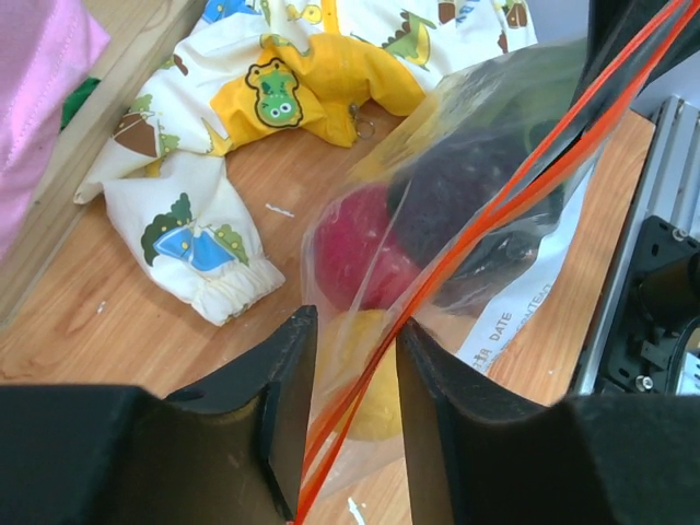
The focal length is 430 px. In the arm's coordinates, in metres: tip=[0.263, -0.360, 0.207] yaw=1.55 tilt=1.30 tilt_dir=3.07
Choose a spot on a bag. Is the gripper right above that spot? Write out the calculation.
Bag: at (445, 218)
Spot straight below the gripper: (308, 393)
Gap right in the picture ≈ 0.033 m
Gap up in the picture ≈ 0.042 m
Picture right, in the arm's axes = (cos(yaw), sin(yaw)) = (cos(1.55), sin(1.55)) = (0.021, 1.000)
Picture up, in the arm's axes = (-sin(yaw), cos(yaw)) = (-1.000, 0.021)
Move = gap right × picture right + gap up × picture up = 0.033 × (0.021, 1.000) + 0.042 × (-1.000, 0.021) = (-0.041, 0.034) m
Target = tip + move = (0.263, -0.360) + (-0.041, 0.034) = (0.222, -0.326) m
Length of the move = √((-0.041)² + 0.034²) = 0.053 m
Lined up (within 0.02 m)? 0.053 ≥ 0.02, so no
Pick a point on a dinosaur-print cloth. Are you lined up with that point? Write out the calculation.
Dinosaur-print cloth: at (264, 68)
Spot straight below the gripper: (308, 393)
Gap right in the picture ≈ -0.062 m
Gap up in the picture ≈ 0.253 m
Picture right, in the arm's axes = (cos(yaw), sin(yaw)) = (cos(1.55), sin(1.55)) = (0.021, 1.000)
Picture up, in the arm's axes = (-sin(yaw), cos(yaw)) = (-1.000, 0.021)
Move = gap right × picture right + gap up × picture up = -0.062 × (0.021, 1.000) + 0.253 × (-1.000, 0.021) = (-0.254, -0.057) m
Target = tip + move = (0.263, -0.360) + (-0.254, -0.057) = (0.009, -0.417) m
Length of the move = √((-0.254)² + (-0.057)²) = 0.260 m
Lined up (within 0.02 m)? 0.260 ≥ 0.02, so no
